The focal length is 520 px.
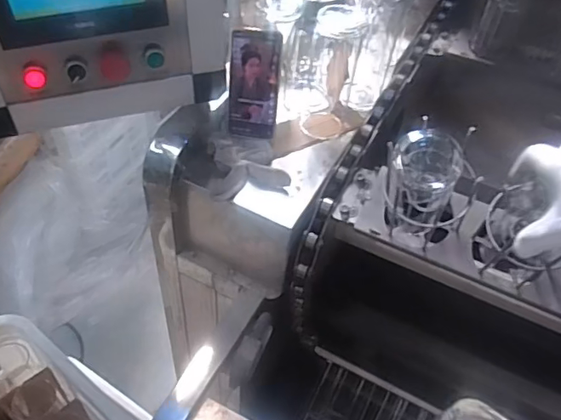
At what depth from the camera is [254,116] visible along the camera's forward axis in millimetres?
802

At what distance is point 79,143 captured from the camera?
68.89 inches

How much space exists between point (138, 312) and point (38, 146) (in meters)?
0.720

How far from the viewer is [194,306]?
38.18 inches

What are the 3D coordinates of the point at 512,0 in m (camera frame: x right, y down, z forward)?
(0.373, -0.341, 0.880)

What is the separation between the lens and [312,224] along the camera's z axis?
28.94 inches

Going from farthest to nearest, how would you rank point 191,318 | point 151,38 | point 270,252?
point 191,318 → point 270,252 → point 151,38

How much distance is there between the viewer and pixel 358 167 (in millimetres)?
753

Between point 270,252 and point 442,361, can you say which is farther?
point 442,361

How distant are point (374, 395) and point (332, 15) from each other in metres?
0.648

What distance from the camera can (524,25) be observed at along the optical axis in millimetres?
897

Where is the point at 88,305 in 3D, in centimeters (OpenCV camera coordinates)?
(-73.1, 36.4, 192.5)

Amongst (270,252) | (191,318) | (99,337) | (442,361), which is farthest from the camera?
(99,337)

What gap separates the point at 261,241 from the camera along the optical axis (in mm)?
764

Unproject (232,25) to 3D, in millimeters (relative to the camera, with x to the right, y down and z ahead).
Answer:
(-73, -273, 769)

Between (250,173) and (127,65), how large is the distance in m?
0.230

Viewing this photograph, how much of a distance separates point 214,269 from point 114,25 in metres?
0.406

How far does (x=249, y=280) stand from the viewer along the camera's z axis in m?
0.828

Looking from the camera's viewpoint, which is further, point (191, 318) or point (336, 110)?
point (191, 318)

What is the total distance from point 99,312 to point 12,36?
1.481 m

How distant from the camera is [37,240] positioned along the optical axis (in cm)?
148.6

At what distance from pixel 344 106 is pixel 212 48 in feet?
0.824

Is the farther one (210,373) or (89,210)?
(89,210)
